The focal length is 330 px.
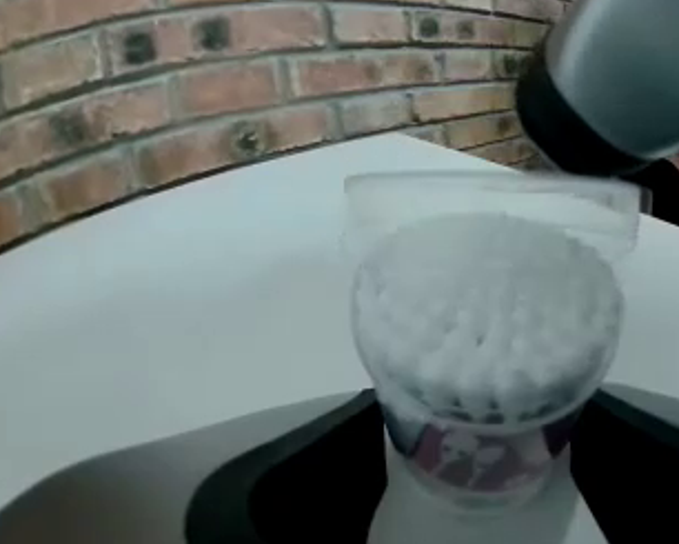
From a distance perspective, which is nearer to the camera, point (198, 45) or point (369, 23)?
point (198, 45)

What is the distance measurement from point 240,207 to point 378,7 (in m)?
0.311

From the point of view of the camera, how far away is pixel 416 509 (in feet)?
0.316

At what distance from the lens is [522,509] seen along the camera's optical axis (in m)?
0.084

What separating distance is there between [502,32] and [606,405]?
631 mm

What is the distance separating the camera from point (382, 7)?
36.7 centimetres

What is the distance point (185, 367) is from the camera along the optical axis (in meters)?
0.164

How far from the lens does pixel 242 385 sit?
5.87 inches

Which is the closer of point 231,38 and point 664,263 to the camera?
point 664,263

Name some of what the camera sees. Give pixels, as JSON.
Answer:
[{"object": "cotton swab container", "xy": [489, 316]}]

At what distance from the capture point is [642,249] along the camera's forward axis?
0.151 meters

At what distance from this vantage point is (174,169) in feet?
1.224

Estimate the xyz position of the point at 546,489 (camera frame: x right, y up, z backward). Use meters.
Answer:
(0.059, -0.073, -0.085)

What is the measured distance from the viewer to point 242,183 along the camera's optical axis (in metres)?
0.357

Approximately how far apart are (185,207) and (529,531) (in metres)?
0.346

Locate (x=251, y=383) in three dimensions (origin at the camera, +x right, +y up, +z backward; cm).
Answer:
(-3.8, -4.7, -15.0)

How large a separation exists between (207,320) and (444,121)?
464 mm

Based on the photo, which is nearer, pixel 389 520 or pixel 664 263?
pixel 389 520
